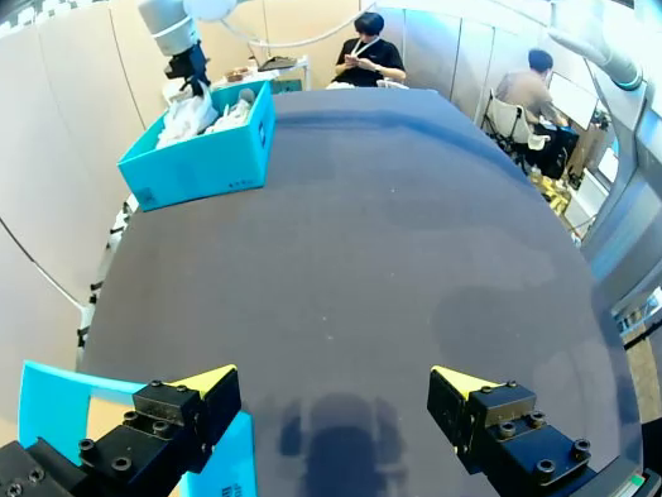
[request] Let me know the depth of the surface at (337, 466).
[reply] roughly 8 inches
[request] Let me know the depth of the surface at (392, 132).
[reply] roughly 26 inches
[request] Let me know the depth of the surface at (349, 310).
[reply] roughly 13 inches
[request] Let me know the depth of the surface at (488, 412).
[reply] roughly 2 inches
[request] Let me know the depth of the surface at (403, 445).
[reply] roughly 9 inches
